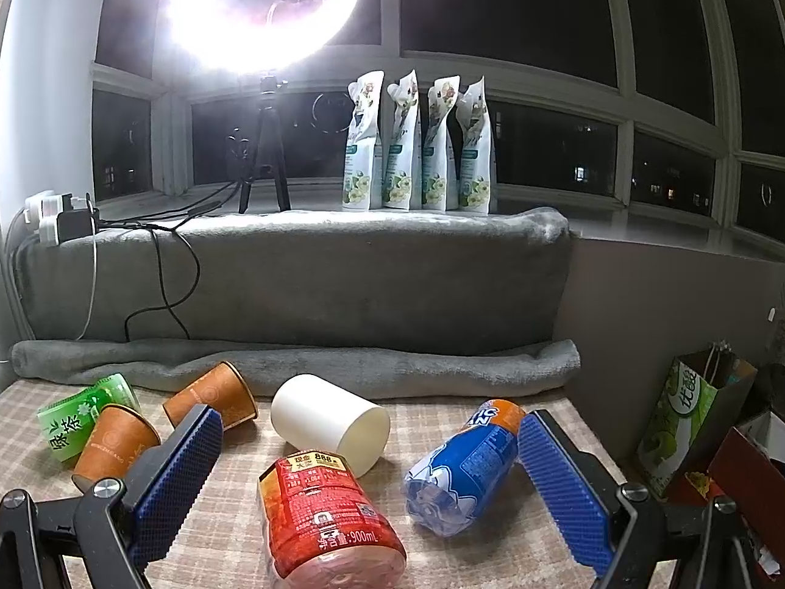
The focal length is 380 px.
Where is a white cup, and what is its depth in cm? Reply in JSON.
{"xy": [311, 411], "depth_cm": 31.7}
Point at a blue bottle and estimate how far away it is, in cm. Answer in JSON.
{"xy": [450, 486], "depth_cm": 23.9}
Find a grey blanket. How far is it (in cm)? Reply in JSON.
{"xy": [166, 364], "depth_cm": 43.9}
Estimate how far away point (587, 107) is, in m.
1.036
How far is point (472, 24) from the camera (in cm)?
95.9
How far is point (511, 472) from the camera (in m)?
0.318
